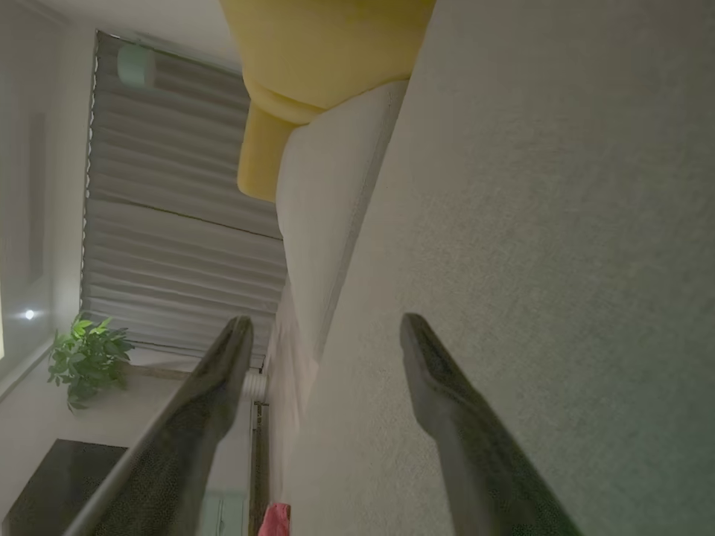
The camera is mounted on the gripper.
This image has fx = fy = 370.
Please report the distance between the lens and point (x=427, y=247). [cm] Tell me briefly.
27 centimetres from the camera.
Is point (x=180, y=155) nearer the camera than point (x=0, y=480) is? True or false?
False
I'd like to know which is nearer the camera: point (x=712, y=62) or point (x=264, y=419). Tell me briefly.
Pretty sure it's point (x=712, y=62).
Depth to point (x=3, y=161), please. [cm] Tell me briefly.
254 centimetres or so.
